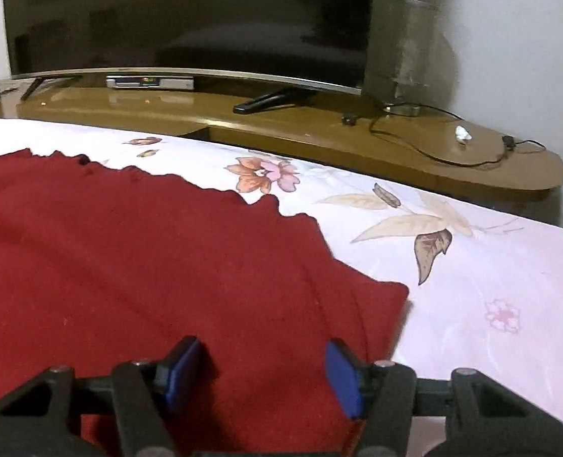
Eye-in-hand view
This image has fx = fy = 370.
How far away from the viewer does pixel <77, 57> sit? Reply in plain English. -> The depth is 0.891 m.
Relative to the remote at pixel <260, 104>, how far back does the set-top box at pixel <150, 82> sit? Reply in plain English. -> The set-top box at pixel <150, 82> sits 0.131 m further back.
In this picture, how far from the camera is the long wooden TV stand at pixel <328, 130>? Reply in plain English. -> 0.676 m, roughly.
